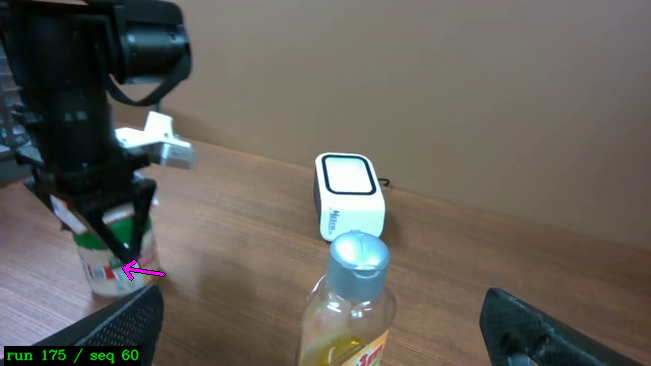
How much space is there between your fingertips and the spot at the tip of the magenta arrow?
11.6 inches
